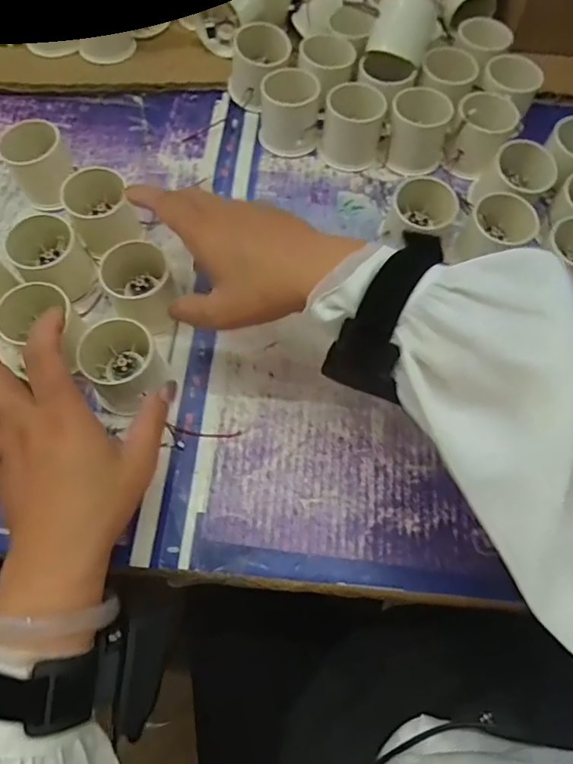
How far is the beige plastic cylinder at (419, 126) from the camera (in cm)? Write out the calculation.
Endpoints: (419, 86), (419, 176)
Physical span ≈ 8.0 cm
Apparent span = 176 - 86 = 90 px
Focal length ≈ 500 px
Depth = focal length * physical span / apparent span = 500 * 8.0 / 90 = 44.4 cm
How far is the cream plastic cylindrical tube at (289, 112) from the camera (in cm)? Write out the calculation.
Endpoints: (290, 67), (287, 157)
Physical span ≈ 8.1 cm
Apparent span = sqrt((290 - 287)^2 + (157 - 67)^2) = 90 px
Depth = focal length * physical span / apparent span = 500 * 8.1 / 90 = 45.0 cm
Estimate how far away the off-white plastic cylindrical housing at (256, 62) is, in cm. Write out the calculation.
Endpoints: (271, 23), (240, 107)
Physical span ≈ 8.4 cm
Apparent span = sqrt((271 - 240)^2 + (107 - 23)^2) = 90 px
Depth = focal length * physical span / apparent span = 500 * 8.4 / 90 = 46.7 cm
